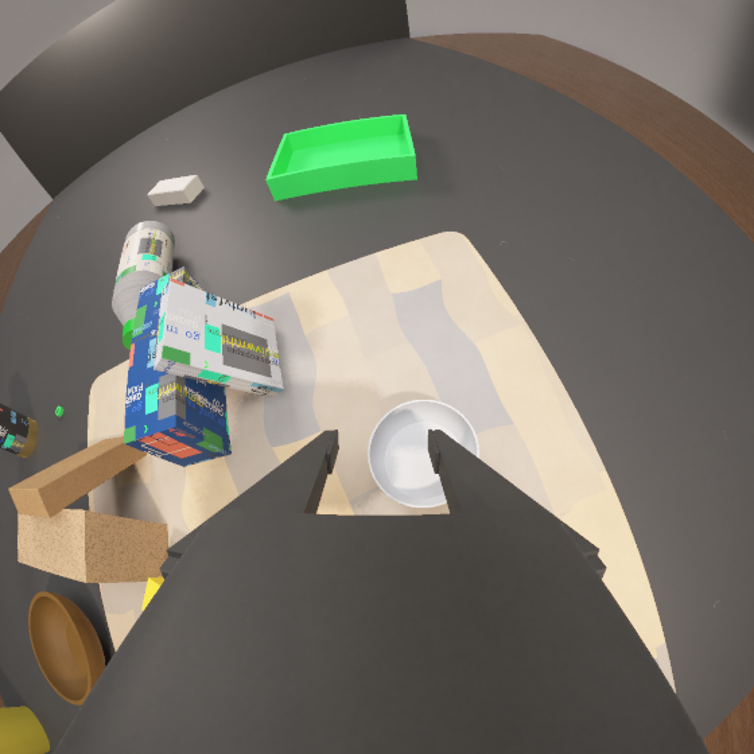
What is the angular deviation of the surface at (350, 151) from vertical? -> 90 degrees.
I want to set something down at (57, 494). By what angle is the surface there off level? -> 90 degrees.
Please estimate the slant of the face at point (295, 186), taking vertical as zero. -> 0 degrees.
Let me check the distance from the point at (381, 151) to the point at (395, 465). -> 35.7cm.
